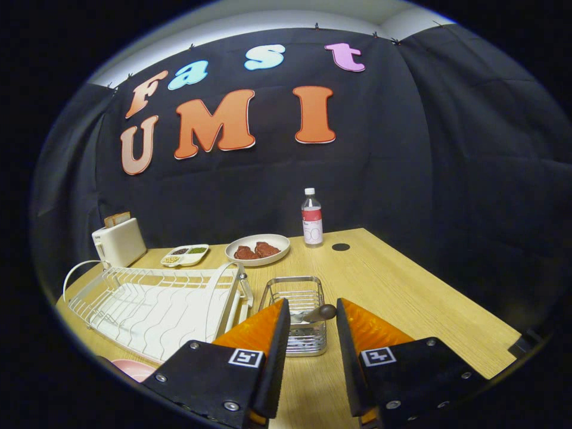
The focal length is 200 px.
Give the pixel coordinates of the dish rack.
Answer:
(157, 300)

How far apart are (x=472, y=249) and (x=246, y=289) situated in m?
0.750

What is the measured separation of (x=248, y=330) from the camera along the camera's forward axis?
95 mm

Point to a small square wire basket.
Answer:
(294,296)

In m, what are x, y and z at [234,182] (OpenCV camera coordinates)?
(-0.190, -0.133, 0.689)

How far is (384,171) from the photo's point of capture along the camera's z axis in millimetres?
672

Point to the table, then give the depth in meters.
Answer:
(400, 292), 0.273 meters

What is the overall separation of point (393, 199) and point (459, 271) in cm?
44.5

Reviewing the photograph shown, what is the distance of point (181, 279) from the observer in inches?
15.66

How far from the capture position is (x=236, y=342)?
80mm

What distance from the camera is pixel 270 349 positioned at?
0.075 metres

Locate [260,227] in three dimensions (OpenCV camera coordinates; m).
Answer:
(-0.095, 0.054, 0.720)

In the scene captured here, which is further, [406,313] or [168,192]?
[168,192]

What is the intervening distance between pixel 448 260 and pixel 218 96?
47.94 inches

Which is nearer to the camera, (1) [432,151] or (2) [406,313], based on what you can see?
(2) [406,313]

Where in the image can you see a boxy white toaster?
(118, 242)

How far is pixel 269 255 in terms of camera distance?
495 mm

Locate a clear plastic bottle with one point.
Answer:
[311, 219]

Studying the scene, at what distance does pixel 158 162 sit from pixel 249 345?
33.94 inches

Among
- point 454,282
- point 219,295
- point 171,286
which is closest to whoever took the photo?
point 219,295

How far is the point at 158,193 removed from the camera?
700 mm

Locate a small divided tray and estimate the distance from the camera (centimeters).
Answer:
[184,255], 54.3 centimeters

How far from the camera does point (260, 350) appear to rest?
74mm
